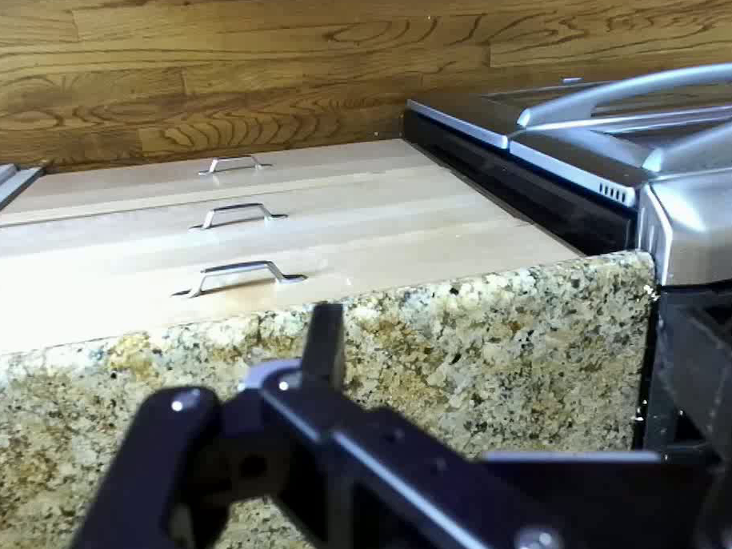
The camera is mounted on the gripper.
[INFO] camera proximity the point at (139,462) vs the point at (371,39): The point at (139,462).
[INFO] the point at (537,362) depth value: 0.55m.
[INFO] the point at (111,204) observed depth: 0.98m.
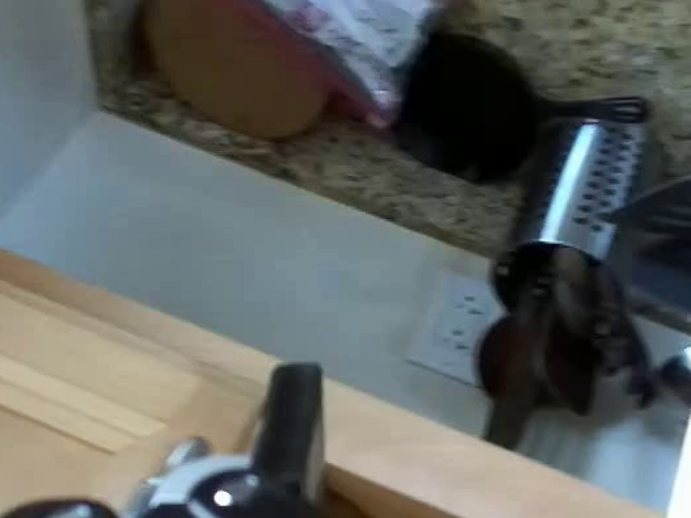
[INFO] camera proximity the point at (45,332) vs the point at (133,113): The point at (45,332).
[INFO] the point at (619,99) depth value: 0.85m.
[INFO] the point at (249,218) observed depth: 0.93m.
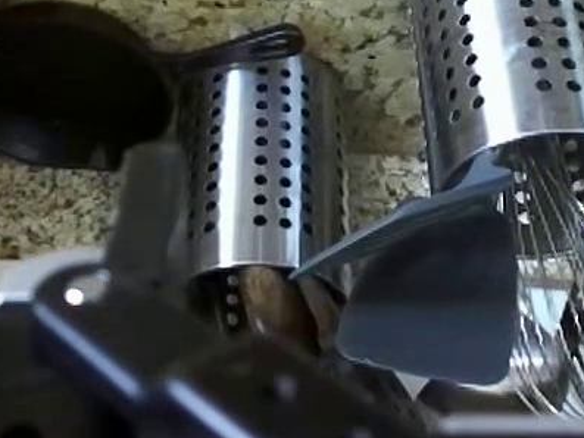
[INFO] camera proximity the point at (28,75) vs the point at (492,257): The point at (492,257).
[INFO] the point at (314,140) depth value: 0.70m.
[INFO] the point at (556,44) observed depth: 0.57m.
